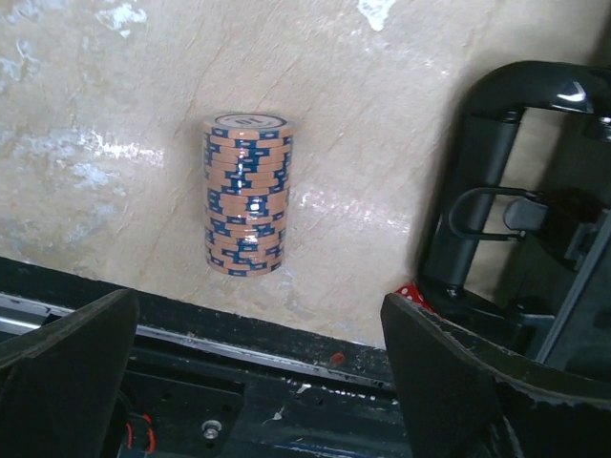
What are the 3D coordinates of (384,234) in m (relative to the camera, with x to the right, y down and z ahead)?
(0.044, 0.003, 0.235)

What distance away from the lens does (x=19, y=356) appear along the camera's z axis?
81 millimetres

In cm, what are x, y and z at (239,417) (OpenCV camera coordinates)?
(-4.7, 13.3, 28.6)

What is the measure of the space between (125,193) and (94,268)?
0.168 feet

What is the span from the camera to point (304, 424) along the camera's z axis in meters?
0.30

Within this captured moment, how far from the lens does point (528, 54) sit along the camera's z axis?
19.9 cm

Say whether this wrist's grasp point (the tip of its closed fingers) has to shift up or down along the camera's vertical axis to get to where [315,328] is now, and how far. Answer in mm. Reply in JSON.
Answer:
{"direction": "down", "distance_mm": 38}

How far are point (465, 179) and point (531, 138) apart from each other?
4.8 centimetres

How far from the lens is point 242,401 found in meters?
0.27

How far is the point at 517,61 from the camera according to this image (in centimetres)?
18.1

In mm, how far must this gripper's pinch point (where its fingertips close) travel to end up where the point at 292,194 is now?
82

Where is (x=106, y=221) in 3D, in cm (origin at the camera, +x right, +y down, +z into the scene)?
(-10.5, -0.4, 21.0)

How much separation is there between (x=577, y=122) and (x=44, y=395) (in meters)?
0.24

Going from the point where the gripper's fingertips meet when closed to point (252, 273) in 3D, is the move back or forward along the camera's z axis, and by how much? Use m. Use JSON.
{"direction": "forward", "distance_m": 0.042}

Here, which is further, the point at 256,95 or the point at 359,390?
the point at 359,390

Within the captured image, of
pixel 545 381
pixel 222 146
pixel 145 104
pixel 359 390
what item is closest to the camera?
pixel 545 381

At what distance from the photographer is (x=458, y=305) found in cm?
23.1

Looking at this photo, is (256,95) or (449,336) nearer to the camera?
(449,336)

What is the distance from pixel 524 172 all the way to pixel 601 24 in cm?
7.3

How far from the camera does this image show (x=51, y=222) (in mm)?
206

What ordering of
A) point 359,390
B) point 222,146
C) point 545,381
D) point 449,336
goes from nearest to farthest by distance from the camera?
point 545,381
point 449,336
point 222,146
point 359,390

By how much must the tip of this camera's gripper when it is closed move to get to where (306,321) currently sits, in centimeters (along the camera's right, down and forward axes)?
(1.7, 3.2, 11.0)

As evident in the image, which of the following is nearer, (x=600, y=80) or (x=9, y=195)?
(x=600, y=80)

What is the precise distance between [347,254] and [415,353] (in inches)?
4.96

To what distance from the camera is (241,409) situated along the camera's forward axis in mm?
277

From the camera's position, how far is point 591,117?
0.17 meters

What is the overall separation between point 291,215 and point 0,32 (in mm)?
154
